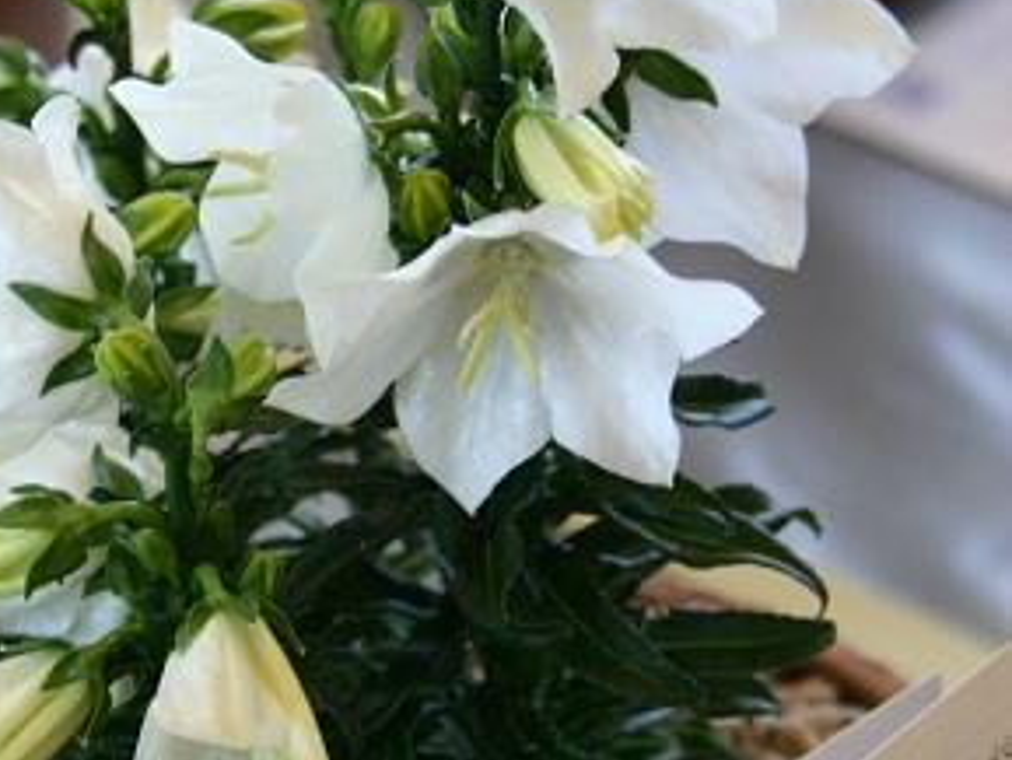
<question>The bell-shaped white flower at (520,351) is how far from the camera? Give it in cm. No need to be exact. Tell me briefly.</question>
<answer>The estimated depth of the bell-shaped white flower at (520,351) from the camera is 67 cm.</answer>
<question>real length of the bell-shaped white flower at (520,351)? Give it in cm. No need to be exact. Tell me briefly.</question>
<answer>The estimated length of the bell-shaped white flower at (520,351) is 7 cm.</answer>
